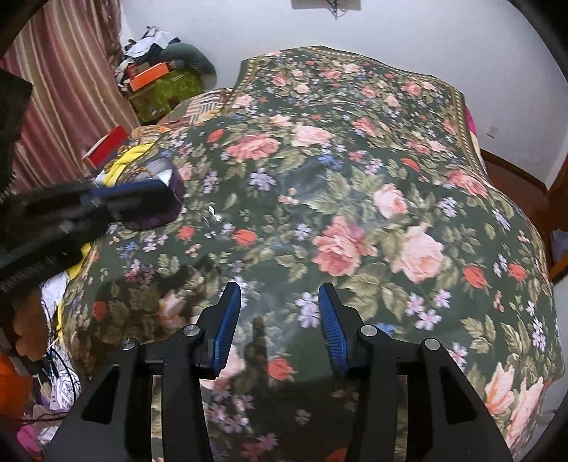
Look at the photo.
- proximity winner the spot at pixel x=453, y=191 vs the spot at pixel x=241, y=390: The spot at pixel x=241, y=390
- larger camera distance the spot at pixel x=376, y=176 or the spot at pixel x=221, y=161: The spot at pixel x=221, y=161
- the floral bedspread located at x=355, y=199 range from camera: 0.20 metres
- camera-to-spot at pixel x=236, y=238 distance: 0.21 metres
- Euclidean distance the floral bedspread located at x=355, y=199 to the spot at pixel x=436, y=175: 0.12 metres
- the spot at pixel x=436, y=175 z distance from camera: 0.20 metres
